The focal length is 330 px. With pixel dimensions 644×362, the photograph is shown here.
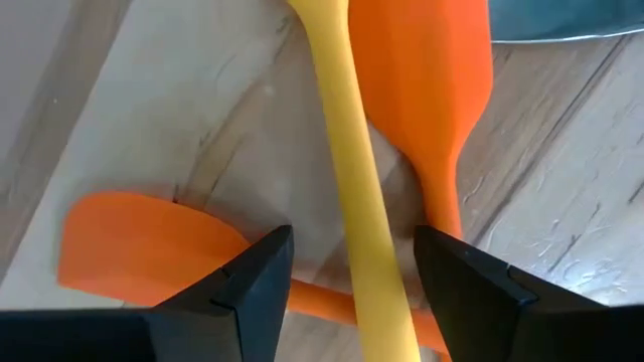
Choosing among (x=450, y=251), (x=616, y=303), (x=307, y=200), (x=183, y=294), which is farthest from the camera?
(x=616, y=303)

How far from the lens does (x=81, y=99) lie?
92 mm

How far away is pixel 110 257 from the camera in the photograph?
0.331ft

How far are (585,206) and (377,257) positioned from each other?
0.083 meters

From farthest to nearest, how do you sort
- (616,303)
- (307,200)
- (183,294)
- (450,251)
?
(616,303), (307,200), (450,251), (183,294)

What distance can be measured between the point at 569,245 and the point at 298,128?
108 mm

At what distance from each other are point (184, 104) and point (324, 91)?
4.1cm

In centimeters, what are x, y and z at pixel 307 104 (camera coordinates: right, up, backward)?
(-0.6, 2.3, -9.7)

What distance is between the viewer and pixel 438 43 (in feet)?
0.284

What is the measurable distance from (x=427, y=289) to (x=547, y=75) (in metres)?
0.075

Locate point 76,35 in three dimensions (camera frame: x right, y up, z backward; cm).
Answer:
(-6.8, 3.9, -8.7)

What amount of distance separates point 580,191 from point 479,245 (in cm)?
3.9

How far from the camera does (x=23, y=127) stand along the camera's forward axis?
9.3 centimetres

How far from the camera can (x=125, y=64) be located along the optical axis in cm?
9.0

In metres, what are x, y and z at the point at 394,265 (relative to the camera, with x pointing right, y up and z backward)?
(0.019, -0.024, -0.093)

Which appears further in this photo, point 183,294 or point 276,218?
point 276,218

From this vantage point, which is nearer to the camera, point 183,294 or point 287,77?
point 183,294

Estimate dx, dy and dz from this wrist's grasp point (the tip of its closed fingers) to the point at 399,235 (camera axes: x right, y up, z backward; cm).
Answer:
(1.4, 0.0, -0.1)

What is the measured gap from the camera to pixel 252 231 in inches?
4.25

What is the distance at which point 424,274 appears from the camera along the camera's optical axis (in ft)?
0.322

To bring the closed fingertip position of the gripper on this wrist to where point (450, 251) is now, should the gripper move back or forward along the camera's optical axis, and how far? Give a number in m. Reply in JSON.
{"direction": "back", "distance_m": 0.026}

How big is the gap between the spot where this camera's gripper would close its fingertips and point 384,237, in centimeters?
1.9

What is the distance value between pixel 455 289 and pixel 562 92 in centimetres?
7.3

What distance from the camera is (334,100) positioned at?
0.087m

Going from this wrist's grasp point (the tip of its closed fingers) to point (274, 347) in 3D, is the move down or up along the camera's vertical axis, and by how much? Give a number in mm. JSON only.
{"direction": "down", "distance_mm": 24}

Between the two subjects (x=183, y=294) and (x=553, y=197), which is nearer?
(x=183, y=294)

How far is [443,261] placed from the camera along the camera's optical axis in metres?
0.085
